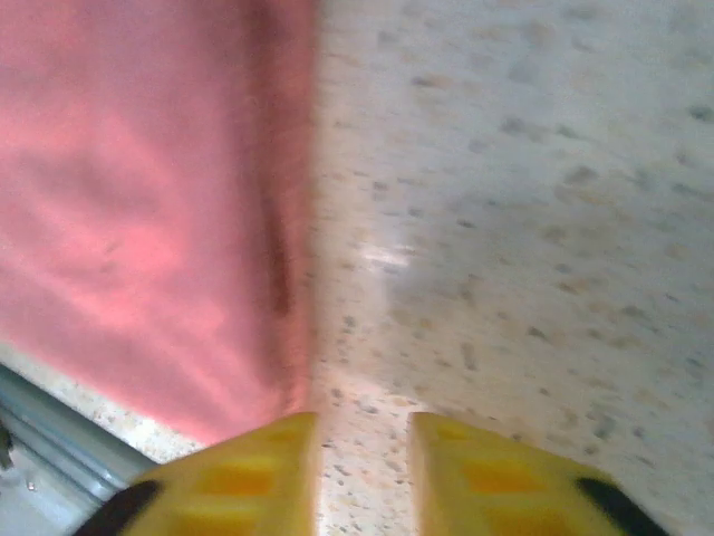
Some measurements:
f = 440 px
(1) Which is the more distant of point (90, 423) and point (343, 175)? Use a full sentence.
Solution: Of point (90, 423) and point (343, 175), the one farther from the camera is point (90, 423).
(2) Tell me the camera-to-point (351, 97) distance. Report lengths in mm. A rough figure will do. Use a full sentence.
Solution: From the viewpoint of this photo, point (351, 97) is 78 mm away.
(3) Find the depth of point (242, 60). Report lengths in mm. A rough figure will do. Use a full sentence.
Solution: Point (242, 60) sits 85 mm from the camera.
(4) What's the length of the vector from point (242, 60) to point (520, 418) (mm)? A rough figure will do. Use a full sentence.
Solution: Point (242, 60) and point (520, 418) are 89 mm apart.
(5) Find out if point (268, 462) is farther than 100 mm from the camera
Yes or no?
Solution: No.
